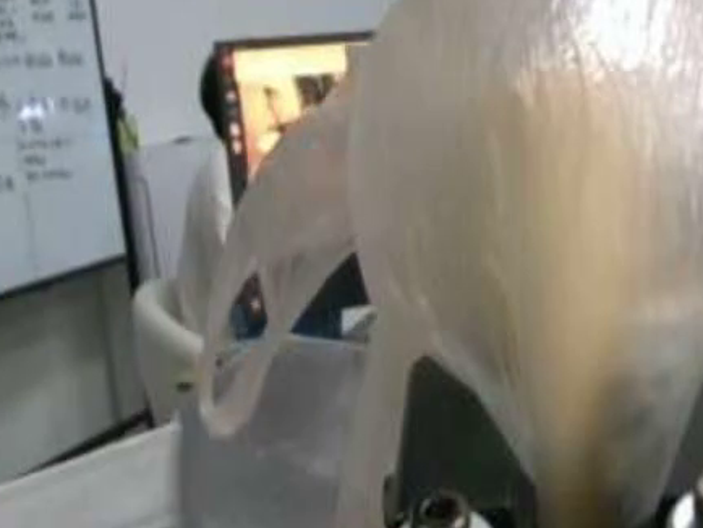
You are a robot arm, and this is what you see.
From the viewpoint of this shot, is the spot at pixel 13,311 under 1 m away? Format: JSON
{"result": false}
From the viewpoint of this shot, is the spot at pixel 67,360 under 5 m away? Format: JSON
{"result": true}
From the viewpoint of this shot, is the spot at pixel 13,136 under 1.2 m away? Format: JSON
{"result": false}
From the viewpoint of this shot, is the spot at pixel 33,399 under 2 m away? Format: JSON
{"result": false}
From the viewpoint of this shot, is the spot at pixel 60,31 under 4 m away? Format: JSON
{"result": true}
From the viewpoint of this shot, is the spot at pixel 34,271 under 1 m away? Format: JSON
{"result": false}
